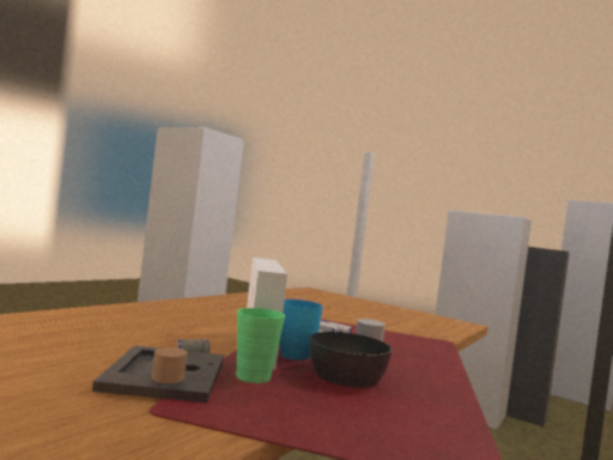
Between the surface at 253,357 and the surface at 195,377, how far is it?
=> 0.081 m
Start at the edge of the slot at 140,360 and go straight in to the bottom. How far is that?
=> 0.008 m
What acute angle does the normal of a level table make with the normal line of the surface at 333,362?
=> 79°
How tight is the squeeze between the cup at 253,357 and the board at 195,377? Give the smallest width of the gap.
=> 0.024 m
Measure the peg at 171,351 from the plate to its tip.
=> 0.033 m
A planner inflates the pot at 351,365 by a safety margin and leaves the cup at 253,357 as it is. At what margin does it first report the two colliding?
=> 0.056 m
